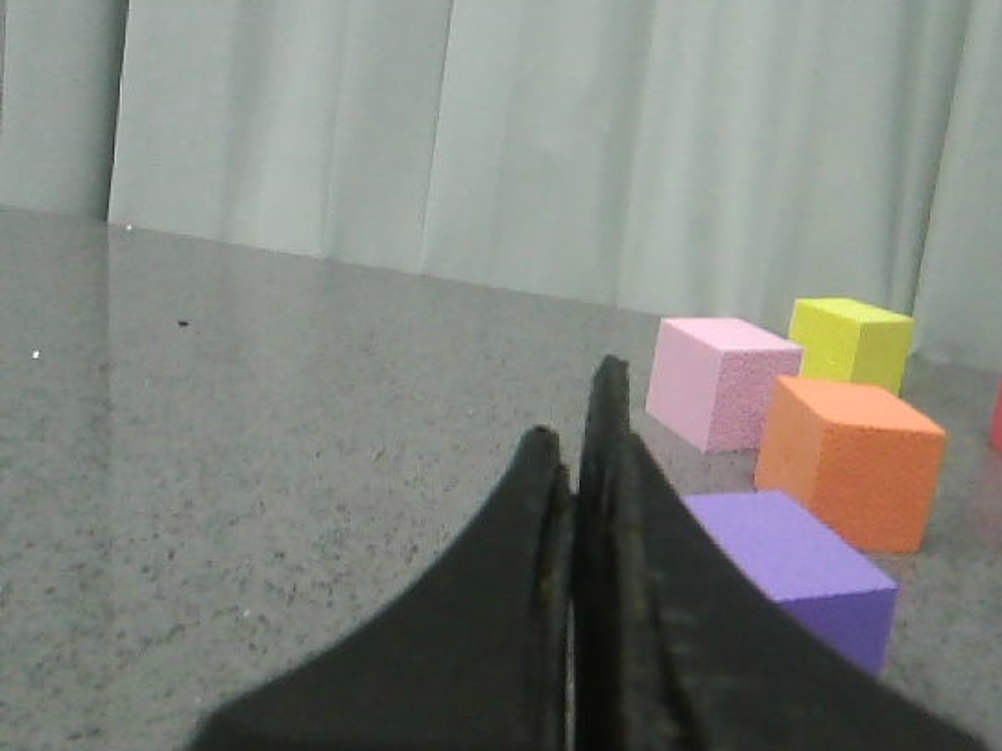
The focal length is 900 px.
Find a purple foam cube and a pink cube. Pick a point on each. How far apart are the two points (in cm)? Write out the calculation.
Purple foam cube: at (794, 558), depth ≈ 27.1 cm
Pink cube: at (720, 364), depth ≈ 49.4 cm
Offset in the image plane ≈ 4.1 cm
Depth offset = 49.4 - 27.1 = 22.3 cm
Straight-line distance = √(offset in the image plane² + depth offset²) = √(4.1² + 22.3²) = 22.7 cm
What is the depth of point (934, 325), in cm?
80.1
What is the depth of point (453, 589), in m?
0.079
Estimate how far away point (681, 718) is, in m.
0.062
